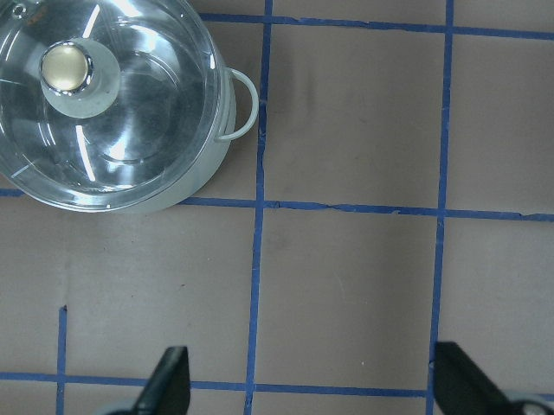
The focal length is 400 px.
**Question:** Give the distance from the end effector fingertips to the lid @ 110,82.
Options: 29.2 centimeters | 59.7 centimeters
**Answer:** 29.2 centimeters

